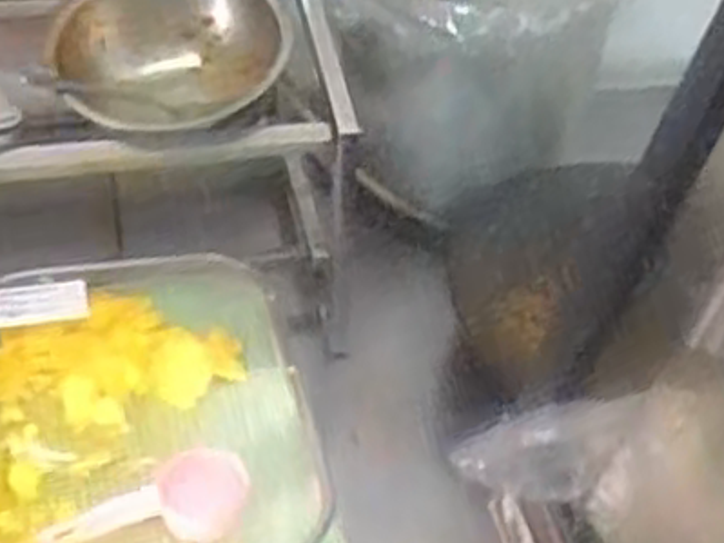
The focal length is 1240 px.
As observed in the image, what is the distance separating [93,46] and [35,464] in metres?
0.333

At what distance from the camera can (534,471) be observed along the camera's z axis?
698 mm

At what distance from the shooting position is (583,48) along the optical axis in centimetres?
103.7

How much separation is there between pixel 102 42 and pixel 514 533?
0.488 meters

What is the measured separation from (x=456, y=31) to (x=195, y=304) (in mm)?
302

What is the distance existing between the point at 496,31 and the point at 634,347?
14.40 inches

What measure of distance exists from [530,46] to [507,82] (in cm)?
4.2

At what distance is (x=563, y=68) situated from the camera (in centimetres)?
104.6

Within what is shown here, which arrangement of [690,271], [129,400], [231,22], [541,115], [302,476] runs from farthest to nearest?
[541,115] → [231,22] → [129,400] → [302,476] → [690,271]

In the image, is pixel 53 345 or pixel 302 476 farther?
pixel 53 345

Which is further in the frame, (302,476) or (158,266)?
(158,266)

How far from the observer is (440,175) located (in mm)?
1164

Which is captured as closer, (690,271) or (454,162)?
(690,271)

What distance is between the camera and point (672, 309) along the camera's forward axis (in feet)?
2.297

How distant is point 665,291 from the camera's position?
2.299 ft

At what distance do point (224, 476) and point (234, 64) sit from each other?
0.354 meters

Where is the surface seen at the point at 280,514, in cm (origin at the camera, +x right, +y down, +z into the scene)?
(-4.9, 14.7, 76.8)

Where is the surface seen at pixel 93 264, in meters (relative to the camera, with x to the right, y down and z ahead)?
(-0.199, -0.006, 0.940)

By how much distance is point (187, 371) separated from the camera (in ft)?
3.004

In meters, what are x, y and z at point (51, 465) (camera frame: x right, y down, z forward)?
(-0.195, 0.122, 0.808)

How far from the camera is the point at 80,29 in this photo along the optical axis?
0.957m

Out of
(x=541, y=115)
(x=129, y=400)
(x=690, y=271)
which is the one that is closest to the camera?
(x=690, y=271)

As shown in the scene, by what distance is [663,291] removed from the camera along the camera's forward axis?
70.2 cm
